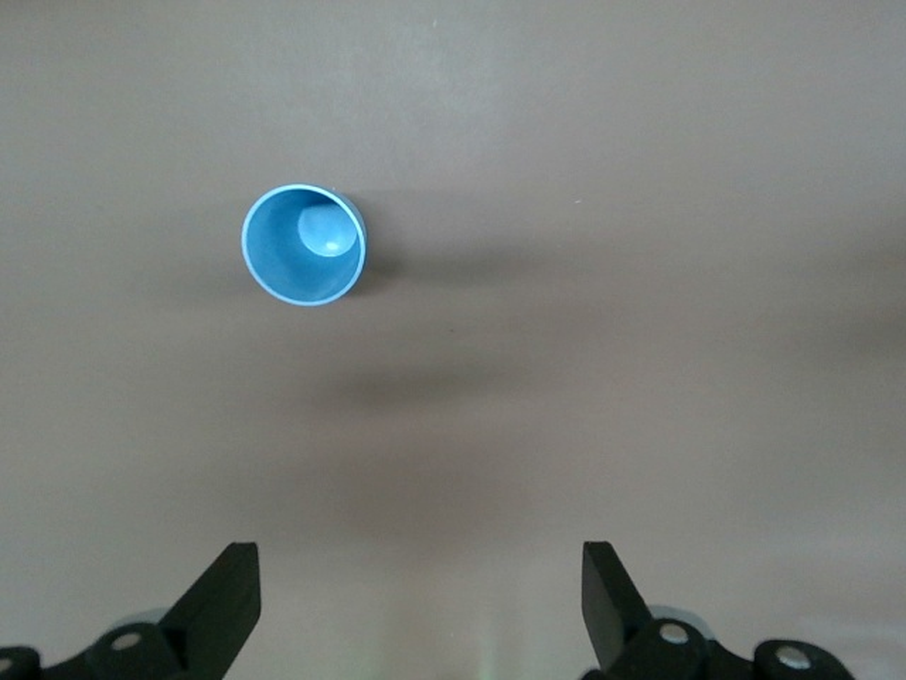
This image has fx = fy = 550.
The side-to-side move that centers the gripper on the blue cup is 11.5 cm to the left.
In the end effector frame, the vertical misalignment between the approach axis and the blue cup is 13.1 cm up.
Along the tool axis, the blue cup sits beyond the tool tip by 29.5 cm.
